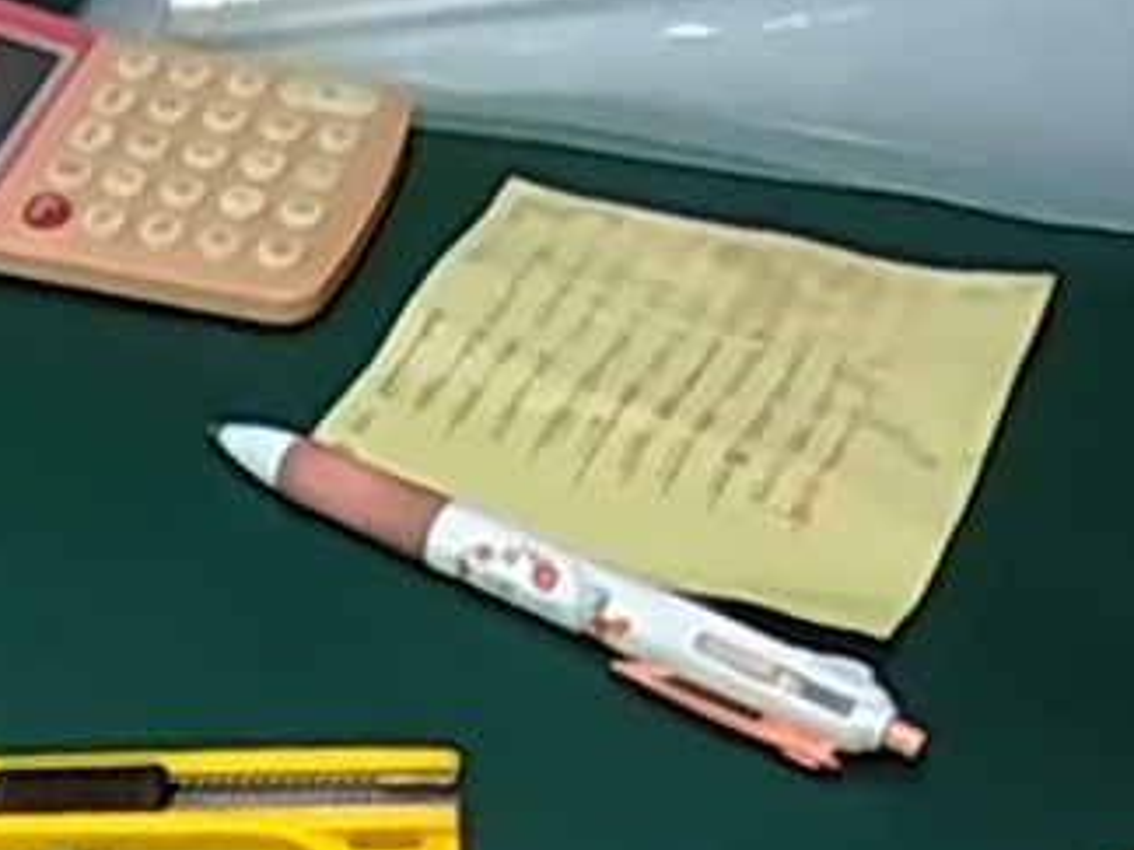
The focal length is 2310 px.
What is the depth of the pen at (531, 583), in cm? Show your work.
Edges: (221, 450), (927, 742)
Real size across the line of sight ≈ 13.5 cm
Apparent size = √((927 - 221)² + (742 - 450)²) = 764 px
Depth = focal length × real size / apparent size = 2310 × 13.5 / 764 = 40.8 cm
